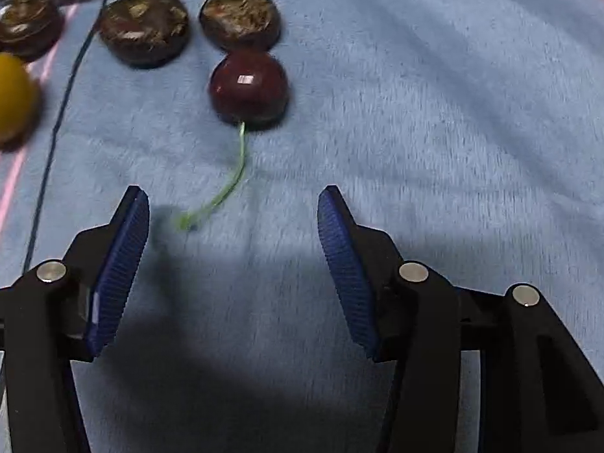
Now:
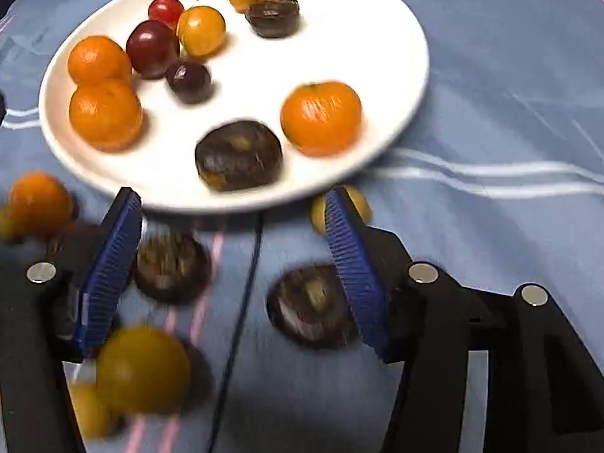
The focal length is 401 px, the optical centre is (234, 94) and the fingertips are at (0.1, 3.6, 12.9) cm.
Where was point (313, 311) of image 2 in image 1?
[133, 19]
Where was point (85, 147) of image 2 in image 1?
out of view
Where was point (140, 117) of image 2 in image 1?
out of view
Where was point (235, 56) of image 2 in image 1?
out of view
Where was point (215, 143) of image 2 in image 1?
out of view
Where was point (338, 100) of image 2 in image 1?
out of view
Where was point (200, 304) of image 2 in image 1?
[51, 52]
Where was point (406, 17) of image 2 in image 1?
out of view
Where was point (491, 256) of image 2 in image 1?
out of view
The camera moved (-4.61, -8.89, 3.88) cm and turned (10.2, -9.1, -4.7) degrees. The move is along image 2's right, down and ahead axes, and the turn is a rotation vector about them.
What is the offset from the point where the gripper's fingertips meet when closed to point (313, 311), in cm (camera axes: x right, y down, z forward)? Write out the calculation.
Match in image 1: (133, 19)
Lens distortion: too large to triangulate
Depth ≈ 13.9 cm
Right of the camera ≈ 3.1 cm
Down from the camera ≈ 8.6 cm
From the fingertips = (right, down, depth) - fingertips = (3.1, 8.6, 13.9) - (0.1, 3.6, 12.9) = (3.0, 5.0, 1.0) cm
Would the fingertips close on that exact spot? no
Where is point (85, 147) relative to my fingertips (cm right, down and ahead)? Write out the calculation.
Match in image 1: out of view, so can't triangulate
Depth ≈ 22.1 cm
Right of the camera ≈ -8.7 cm
Down from the camera ≈ 3.1 cm
From the fingertips = (right, down, depth) - fingertips = (-8.7, 3.1, 22.1) - (0.1, 3.6, 12.9) = (-8.8, -0.5, 9.2) cm
Would the fingertips close on that exact spot? no
